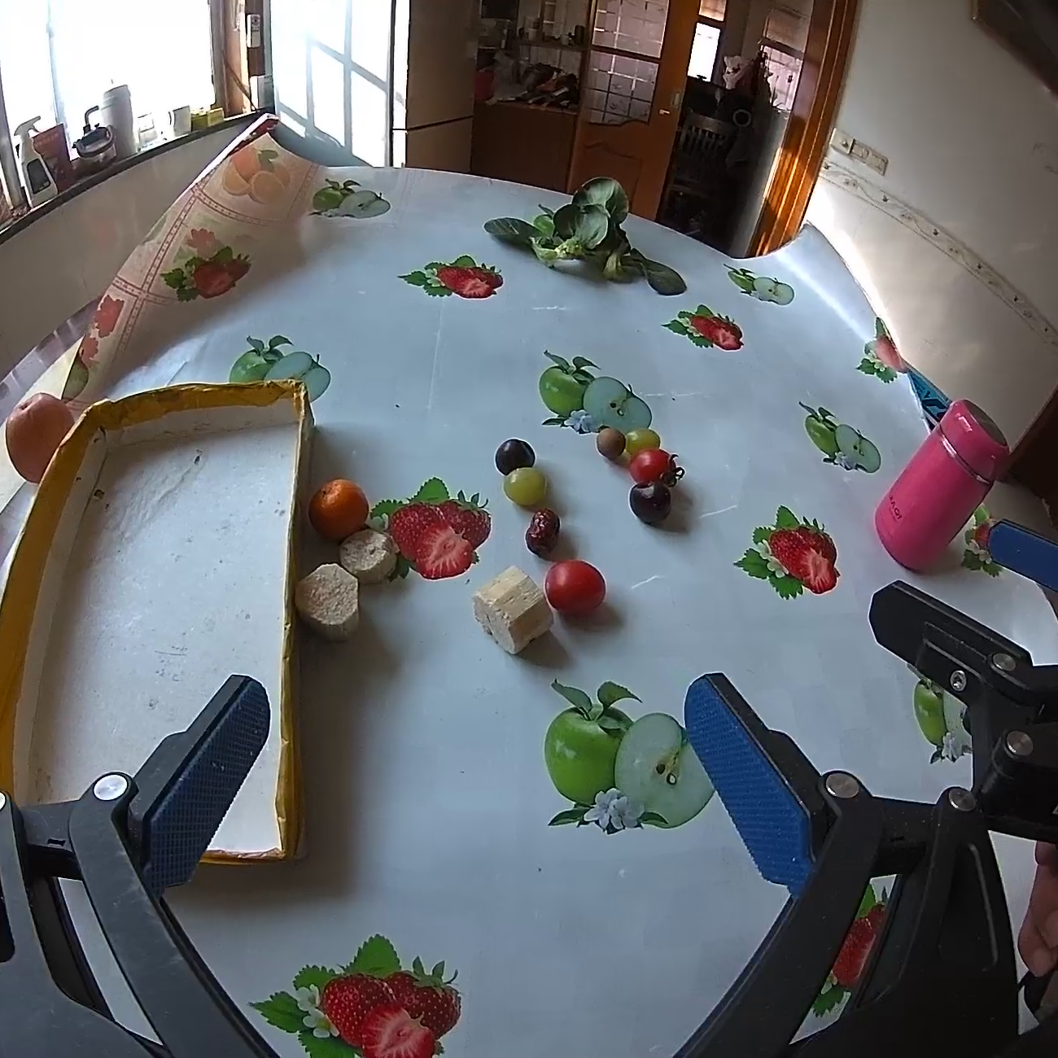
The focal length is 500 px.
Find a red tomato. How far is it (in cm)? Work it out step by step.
Pixel: (574, 585)
Edges: (574, 560), (574, 615)
Size in the image = 615 - 560 = 55 px
Actual size ≈ 2.9 cm
Distance from the camera = focal length · actual size / size in the image = 500 · 2.9 / 55 = 26.4 cm
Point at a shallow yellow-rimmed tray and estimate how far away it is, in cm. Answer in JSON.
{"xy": [155, 567], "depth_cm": 26.8}
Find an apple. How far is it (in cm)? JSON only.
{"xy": [661, 773], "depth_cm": 21.4}
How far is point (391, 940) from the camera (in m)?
0.16
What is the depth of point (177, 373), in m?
0.36
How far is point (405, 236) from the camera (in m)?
0.44
